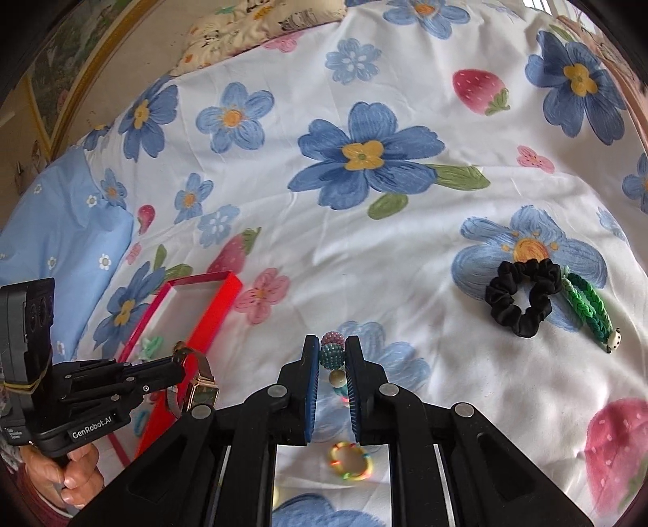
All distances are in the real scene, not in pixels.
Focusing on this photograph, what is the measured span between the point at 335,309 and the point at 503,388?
16.4 centimetres

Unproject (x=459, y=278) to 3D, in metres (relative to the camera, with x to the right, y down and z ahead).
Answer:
(0.116, 0.001, 0.199)

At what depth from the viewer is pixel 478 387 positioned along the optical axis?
5.58 inches

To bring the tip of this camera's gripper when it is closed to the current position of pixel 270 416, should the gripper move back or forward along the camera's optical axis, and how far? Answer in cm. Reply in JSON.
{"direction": "back", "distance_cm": 6.5}

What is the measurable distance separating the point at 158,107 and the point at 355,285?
63.4 cm

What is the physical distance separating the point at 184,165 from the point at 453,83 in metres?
0.630

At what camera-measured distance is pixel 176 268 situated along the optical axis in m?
0.453

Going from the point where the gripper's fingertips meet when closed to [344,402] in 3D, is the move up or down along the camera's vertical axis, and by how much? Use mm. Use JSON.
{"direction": "down", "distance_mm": 59}

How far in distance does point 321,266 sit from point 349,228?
62 mm

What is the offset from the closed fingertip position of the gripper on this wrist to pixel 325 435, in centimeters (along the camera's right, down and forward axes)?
(-0.4, 8.1, 3.1)

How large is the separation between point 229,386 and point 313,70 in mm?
542

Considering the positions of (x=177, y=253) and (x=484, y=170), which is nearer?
(x=484, y=170)

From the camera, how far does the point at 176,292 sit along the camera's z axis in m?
0.401

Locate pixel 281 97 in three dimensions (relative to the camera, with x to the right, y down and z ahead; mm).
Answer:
(-96, -364, 403)

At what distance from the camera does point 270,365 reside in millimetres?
220

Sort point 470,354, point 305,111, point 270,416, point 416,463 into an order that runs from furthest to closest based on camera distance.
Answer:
point 305,111
point 470,354
point 270,416
point 416,463

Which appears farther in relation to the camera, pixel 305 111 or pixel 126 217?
pixel 126 217

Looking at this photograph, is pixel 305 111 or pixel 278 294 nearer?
pixel 278 294

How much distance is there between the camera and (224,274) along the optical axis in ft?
1.044

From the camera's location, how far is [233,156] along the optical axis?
1.557ft

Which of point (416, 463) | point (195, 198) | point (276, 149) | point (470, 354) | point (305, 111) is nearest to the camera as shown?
point (416, 463)

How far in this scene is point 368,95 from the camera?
1.249 feet

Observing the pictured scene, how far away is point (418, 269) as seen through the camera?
221 millimetres

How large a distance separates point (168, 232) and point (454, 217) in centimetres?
61.8

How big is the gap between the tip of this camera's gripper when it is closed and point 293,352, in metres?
0.103

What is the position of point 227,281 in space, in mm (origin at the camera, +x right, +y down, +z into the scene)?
(-126, 4, 294)

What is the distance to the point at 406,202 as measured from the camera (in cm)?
30.4
